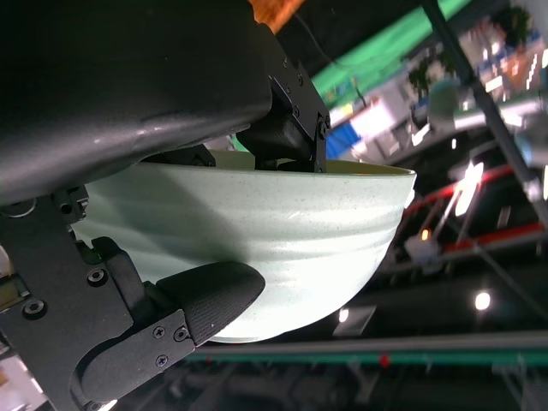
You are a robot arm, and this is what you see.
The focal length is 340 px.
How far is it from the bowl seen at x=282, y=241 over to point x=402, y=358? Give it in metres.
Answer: 4.30 metres
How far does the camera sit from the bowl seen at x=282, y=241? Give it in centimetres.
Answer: 12 centimetres
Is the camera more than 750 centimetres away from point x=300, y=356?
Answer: no
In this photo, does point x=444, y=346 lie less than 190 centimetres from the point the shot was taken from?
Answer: no
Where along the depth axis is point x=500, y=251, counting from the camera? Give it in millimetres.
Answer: 3974 millimetres
